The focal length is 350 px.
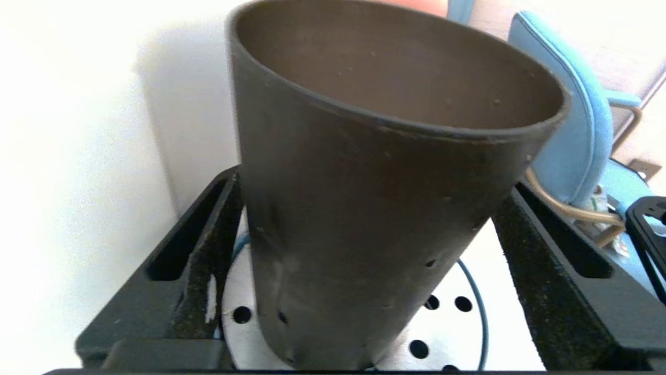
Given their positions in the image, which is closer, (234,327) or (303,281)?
(303,281)

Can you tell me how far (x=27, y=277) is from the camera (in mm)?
83

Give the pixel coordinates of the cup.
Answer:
(375,217)

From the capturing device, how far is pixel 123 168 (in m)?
0.082

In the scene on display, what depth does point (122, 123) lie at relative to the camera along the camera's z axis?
77 millimetres

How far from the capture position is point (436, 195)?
0.201ft

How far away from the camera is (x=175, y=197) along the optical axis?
3.90 inches

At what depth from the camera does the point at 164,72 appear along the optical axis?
82 millimetres

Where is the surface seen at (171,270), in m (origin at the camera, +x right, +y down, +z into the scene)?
(-0.040, 0.020, 0.085)

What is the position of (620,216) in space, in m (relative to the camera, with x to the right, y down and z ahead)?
(0.505, 0.050, 0.603)

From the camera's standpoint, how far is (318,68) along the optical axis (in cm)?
11.1

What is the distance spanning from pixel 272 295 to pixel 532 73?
0.092 metres

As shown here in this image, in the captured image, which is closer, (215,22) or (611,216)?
(215,22)

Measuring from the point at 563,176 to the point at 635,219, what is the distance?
21.8 centimetres

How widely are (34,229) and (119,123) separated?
3.0 cm

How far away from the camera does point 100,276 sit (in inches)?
3.72

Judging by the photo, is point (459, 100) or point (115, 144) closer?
point (115, 144)

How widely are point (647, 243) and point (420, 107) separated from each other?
386 millimetres
